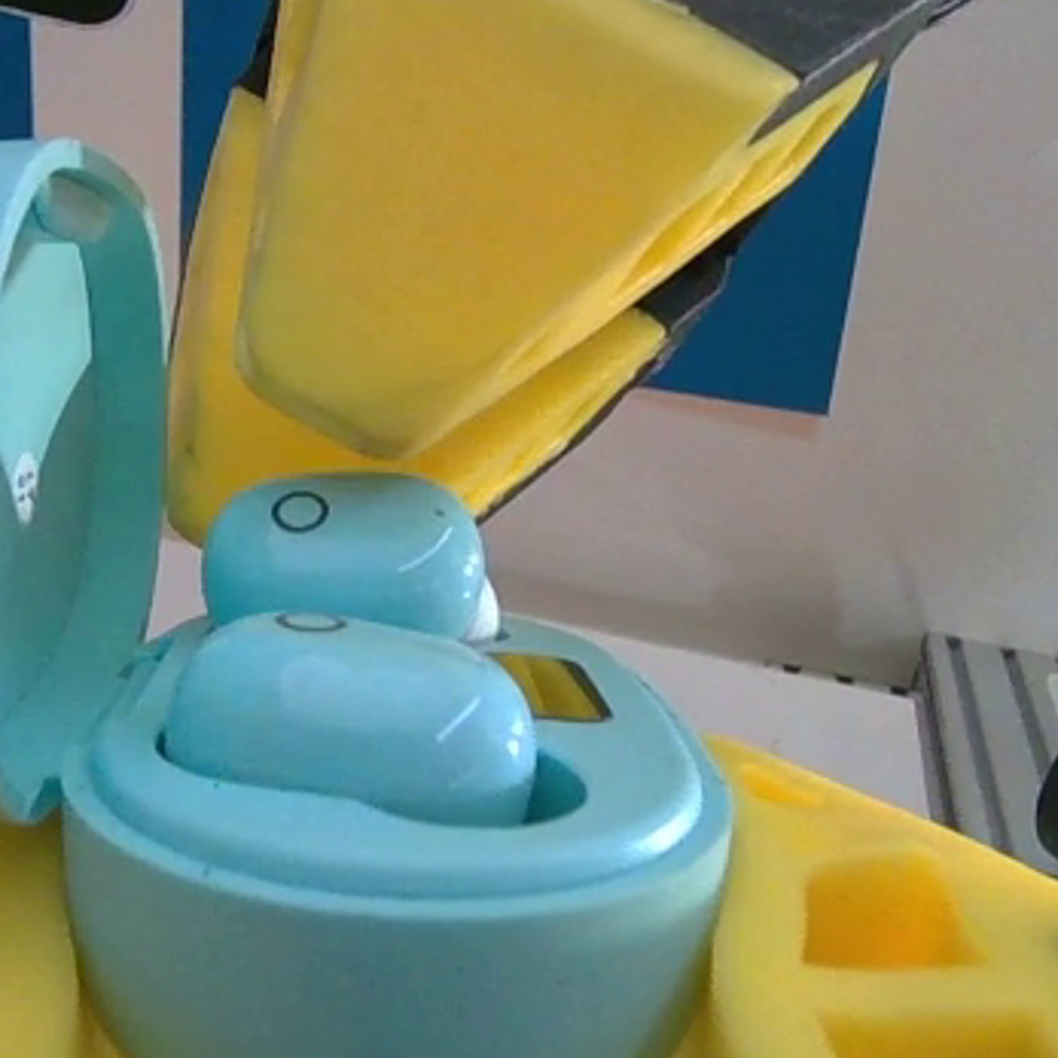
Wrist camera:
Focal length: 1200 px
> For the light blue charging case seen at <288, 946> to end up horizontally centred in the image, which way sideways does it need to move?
right
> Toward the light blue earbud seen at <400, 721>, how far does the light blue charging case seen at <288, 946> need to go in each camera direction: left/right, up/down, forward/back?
right 0.5 cm, up 0.7 cm and forward 1.0 cm
